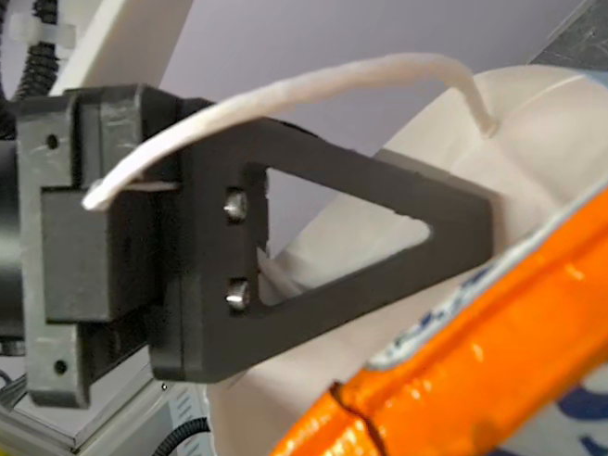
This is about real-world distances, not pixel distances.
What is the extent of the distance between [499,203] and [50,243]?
10.7 cm

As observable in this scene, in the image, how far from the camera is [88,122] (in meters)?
0.125

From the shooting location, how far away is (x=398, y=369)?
0.073 meters

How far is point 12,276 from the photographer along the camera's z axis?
0.151 meters

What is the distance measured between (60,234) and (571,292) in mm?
96

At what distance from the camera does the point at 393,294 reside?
0.162 metres

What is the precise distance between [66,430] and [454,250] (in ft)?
2.128

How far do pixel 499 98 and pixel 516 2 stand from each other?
1.544ft

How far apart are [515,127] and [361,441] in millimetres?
109

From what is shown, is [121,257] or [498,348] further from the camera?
[121,257]

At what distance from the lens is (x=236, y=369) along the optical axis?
0.517ft

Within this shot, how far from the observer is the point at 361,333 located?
0.560ft

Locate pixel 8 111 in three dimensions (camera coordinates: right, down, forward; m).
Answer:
(-0.075, -0.028, 0.148)

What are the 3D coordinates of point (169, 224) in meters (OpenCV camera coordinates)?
(-0.034, -0.001, 0.150)

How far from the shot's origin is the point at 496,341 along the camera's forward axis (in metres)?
0.070

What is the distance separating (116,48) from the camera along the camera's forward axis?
0.155m

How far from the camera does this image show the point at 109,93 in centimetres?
12.6

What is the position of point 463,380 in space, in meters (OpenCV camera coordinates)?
(0.016, 0.015, 0.070)

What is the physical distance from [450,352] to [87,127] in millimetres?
88
